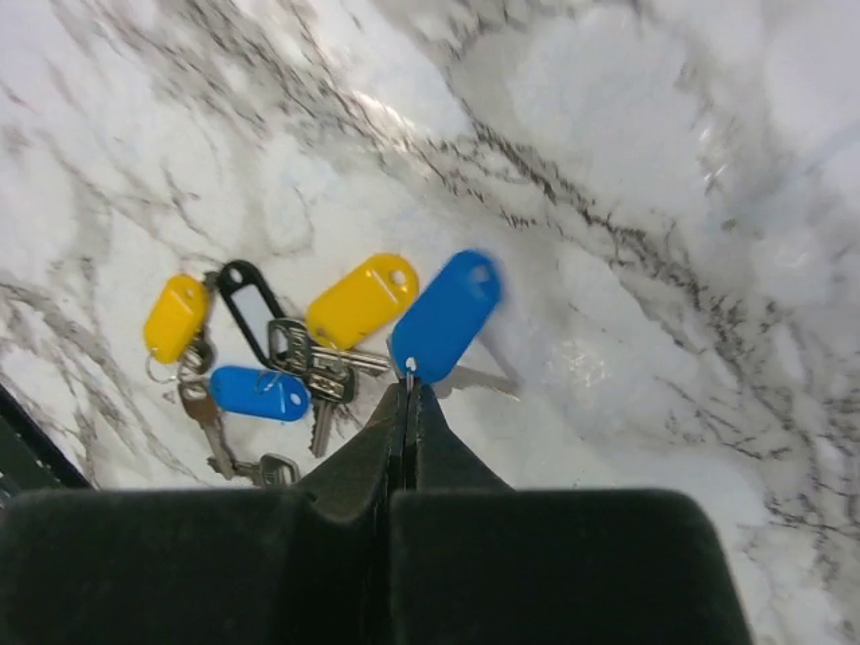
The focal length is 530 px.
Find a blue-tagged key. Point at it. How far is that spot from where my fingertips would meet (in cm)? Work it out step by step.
Where the fingertips would meet: at (411, 395), depth ≈ 14.9 cm
Blue-tagged key: at (446, 312), depth ≈ 15.6 cm
Forward = object depth − fingertip depth = 15.6 − 14.9 = 0.7 cm
Right of the fingertips ≈ 1.0 cm
Down from the fingertips ≈ -2.3 cm
Total distance = √(forward² + right² + down²) = √(0.7² + 1.0² + (-2.3)²) = 2.6 cm
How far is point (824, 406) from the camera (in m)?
0.154
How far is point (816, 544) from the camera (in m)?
0.170
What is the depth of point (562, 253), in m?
0.164
